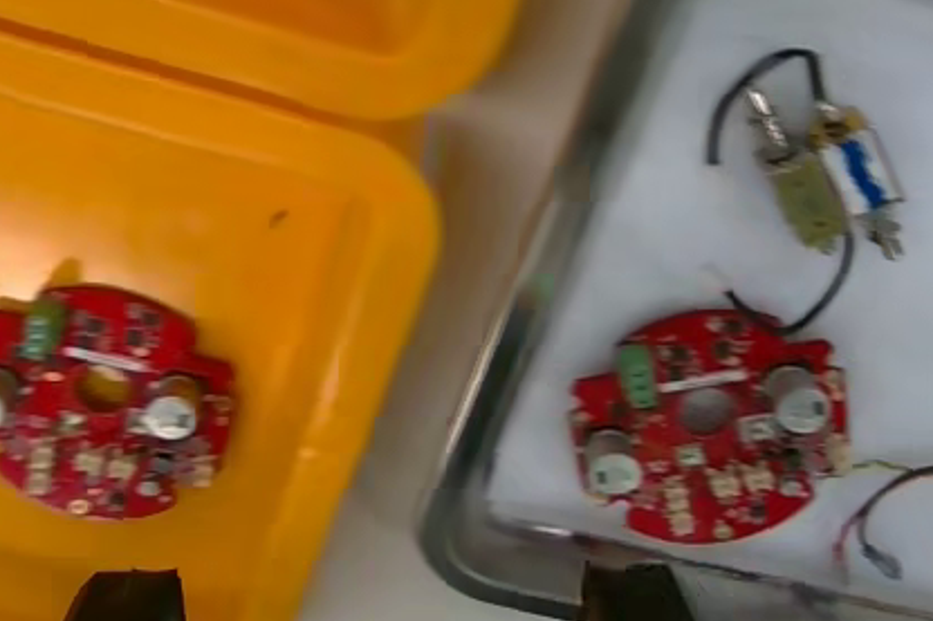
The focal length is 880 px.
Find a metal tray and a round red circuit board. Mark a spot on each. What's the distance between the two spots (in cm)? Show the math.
Metal tray: pixel (460, 539), depth: about 30.8 cm
Round red circuit board: pixel (691, 429), depth: about 30.0 cm
Gap in the image plane: about 8.8 cm
Depth gap = 30.8 - 30.0 = 0.8 cm
Straight-line distance = sqrt(gap in the image plane^2 + depth gap^2) = sqrt(8.8^2 + 0.8^2) = 8.8 cm
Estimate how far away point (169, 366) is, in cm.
29.9
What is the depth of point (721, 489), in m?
0.303
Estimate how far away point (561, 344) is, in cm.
29.4
